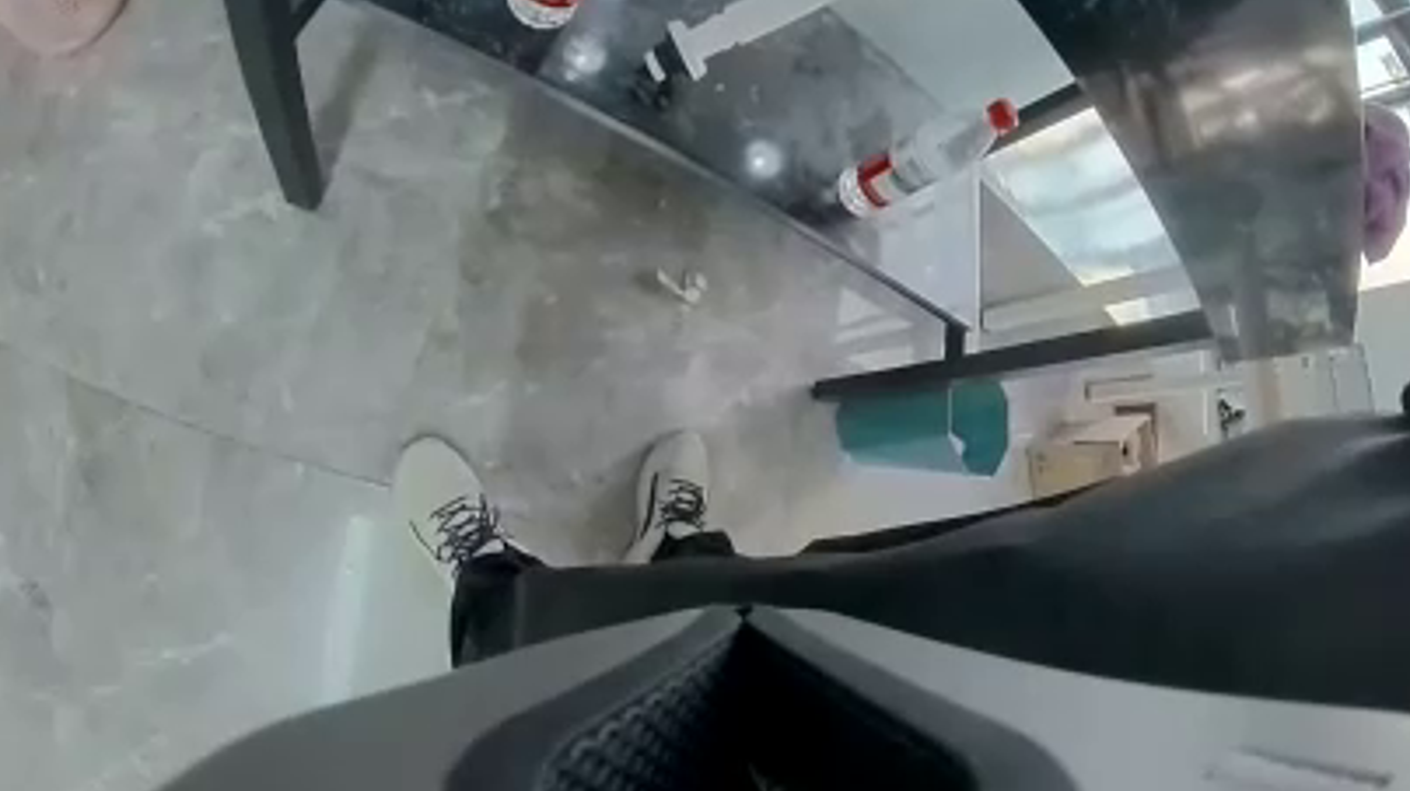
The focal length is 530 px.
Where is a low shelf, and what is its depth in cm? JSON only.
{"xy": [774, 117], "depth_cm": 59.4}
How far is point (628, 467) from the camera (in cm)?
78.7
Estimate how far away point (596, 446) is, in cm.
76.4
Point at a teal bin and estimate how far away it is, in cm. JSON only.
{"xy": [918, 428], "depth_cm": 88.8}
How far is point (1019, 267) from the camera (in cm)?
131.0
